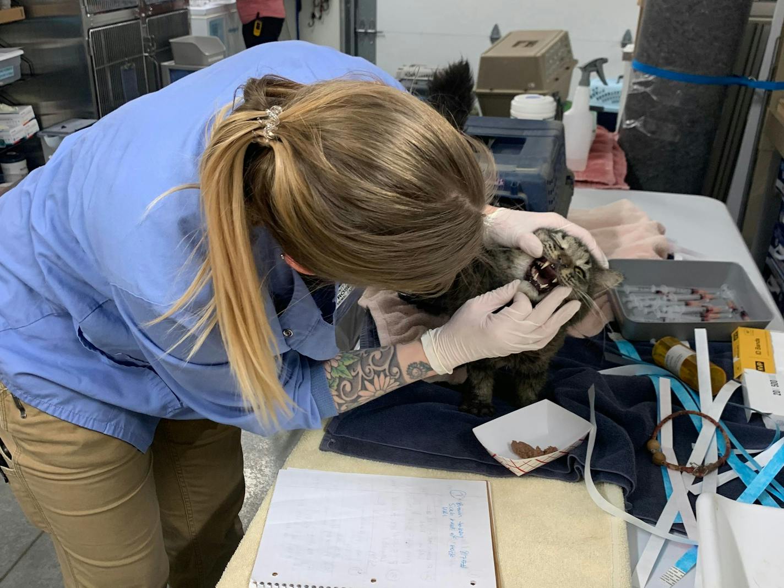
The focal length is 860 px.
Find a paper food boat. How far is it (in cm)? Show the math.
Location: (532, 433)
Opposite edges: (480, 442), (589, 424)
Size in the image = √((589 - 480)² + (442 - 424)²) = 110 px
Real size ≈ 14.3 cm
Distance = focal length × real size / size in the image = 860 × 14.3 / 110 = 111.8 cm
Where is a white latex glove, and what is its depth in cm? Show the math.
Location: (497, 327)
Opposite edges: (425, 350), (578, 301)
Size in the image = √((578 - 425)² + (350 - 301)²) = 161 px
Real size ≈ 19.6 cm
Distance = focal length × real size / size in the image = 860 × 19.6 / 161 = 104.7 cm
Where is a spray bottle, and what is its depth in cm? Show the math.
Location: (582, 118)
Opposite edges: (571, 170), (593, 59)
Size in the image = √((593 - 571)² + (170 - 59)²) = 113 px
Real size ≈ 23.6 cm
Distance = focal length × real size / size in the image = 860 × 23.6 / 113 = 179.6 cm
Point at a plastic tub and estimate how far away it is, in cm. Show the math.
Location: (687, 280)
Opposite edges: (610, 292), (767, 305)
Size in the image = √((767 - 610)² + (305 - 292)²) = 158 px
Real size ≈ 25.5 cm
Distance = focal length × real size / size in the image = 860 × 25.5 / 158 = 138.8 cm
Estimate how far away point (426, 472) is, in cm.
105.6
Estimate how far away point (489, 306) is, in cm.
105.2
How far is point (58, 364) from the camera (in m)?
0.96
